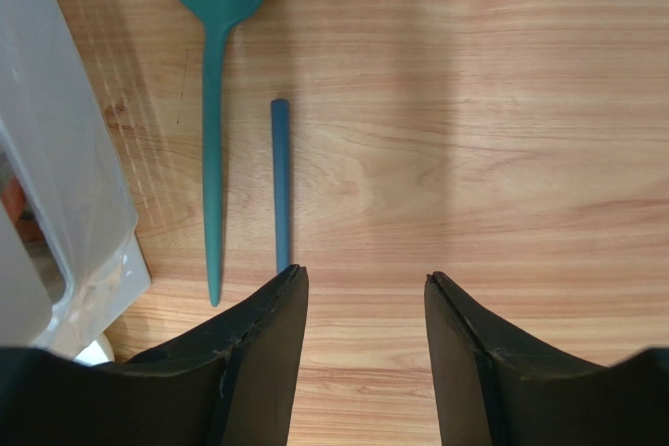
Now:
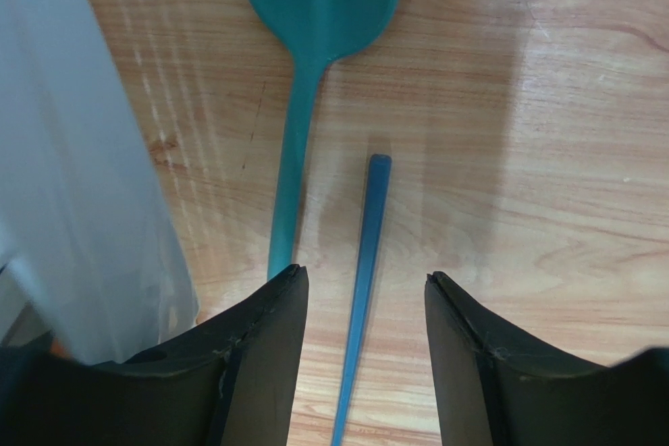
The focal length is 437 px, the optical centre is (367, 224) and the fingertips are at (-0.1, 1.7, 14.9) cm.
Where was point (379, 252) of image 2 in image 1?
[292, 186]
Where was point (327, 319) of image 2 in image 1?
[258, 257]
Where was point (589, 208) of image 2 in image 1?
[447, 128]
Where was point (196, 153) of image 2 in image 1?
[140, 114]
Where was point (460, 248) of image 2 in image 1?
[354, 175]
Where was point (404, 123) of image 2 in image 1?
[294, 71]
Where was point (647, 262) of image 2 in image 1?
[503, 171]
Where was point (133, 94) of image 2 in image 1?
[89, 70]
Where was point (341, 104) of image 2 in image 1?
[246, 62]
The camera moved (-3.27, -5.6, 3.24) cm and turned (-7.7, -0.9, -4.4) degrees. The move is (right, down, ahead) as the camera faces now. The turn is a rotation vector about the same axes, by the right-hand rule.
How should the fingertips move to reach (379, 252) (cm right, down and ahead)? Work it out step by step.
In image 1: (292, 186)
Lens distortion: small
With the camera's turn undone = (292, 186) rotated by (7.7, 0.9, 4.4) degrees = (303, 120)
Disparity in y = 120 - 252 = -132 px
Pixels from centre = 120 - 224 = -104 px
Depth = (focal length × move down - pixels from centre × move ahead) / disparity = (437 × (-5.6) - (-104) × 3.24) / (-132) = (-2447.2 - (-336.96)) / (-132) = -2110.24 / (-132) = 16.0 cm
Right of the camera = (x - centre x) × depth / focal length = (379 - 367) × 16.0 / 437 = 0.4 cm
Down from the camera = (y - centre y) × depth / focal length = (252 - 224) × 16.0 / 437 = 1.0 cm
Offset = (right, down, depth) - fingertips = (0.4, 1.0, 16.0) - (-0.1, 1.7, 14.9) = (0.5, -0.7, 1.1) cm
Between the fingers? maybe
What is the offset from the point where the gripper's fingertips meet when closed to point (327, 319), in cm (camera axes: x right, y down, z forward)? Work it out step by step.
In image 1: (258, 257)
Lens distortion: small
With the camera's turn undone = (258, 257) rotated by (7.7, 0.9, 4.4) degrees = (265, 190)
Disparity in y = 190 - 319 = -129 px
Pixels from centre = 190 - 224 = -34 px
Depth = (focal length × move down - pixels from centre × move ahead) / disparity = (437 × (-5.6) - (-34) × 3.24) / (-129) = (-2447.2 - (-110.16)) / (-129) = -2337.04 / (-129) = 18.1 cm
Right of the camera = (x - centre x) × depth / focal length = (327 - 367) × 18.1 / 437 = -1.7 cm
Down from the camera = (y - centre y) × depth / focal length = (319 - 224) × 18.1 / 437 = 3.9 cm
Offset = (right, down, depth) - fingertips = (-1.7, 3.9, 18.1) - (-0.1, 1.7, 14.9) = (-1.6, 2.2, 3.2) cm
Between the fingers? no
